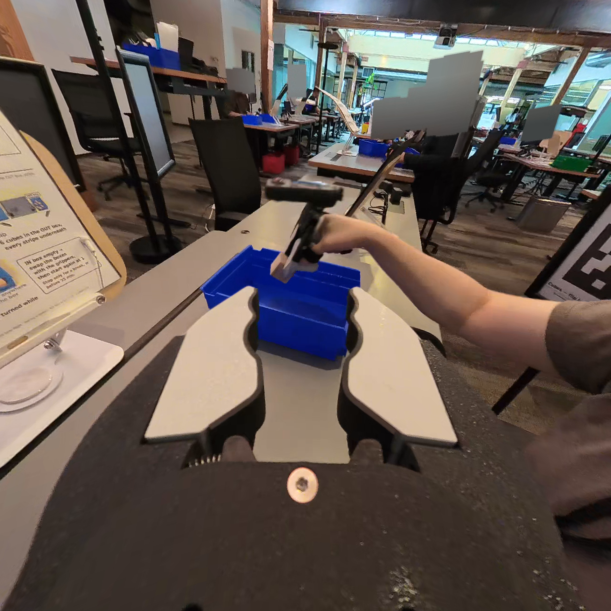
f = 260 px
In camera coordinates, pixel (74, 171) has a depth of 80 centimeters.
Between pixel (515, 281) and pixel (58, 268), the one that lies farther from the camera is pixel (515, 281).
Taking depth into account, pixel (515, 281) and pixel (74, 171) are 307 centimeters apart.
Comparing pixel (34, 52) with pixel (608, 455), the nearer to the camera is pixel (608, 455).
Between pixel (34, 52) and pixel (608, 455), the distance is 594 centimeters.
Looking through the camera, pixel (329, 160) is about 194 centimeters away.
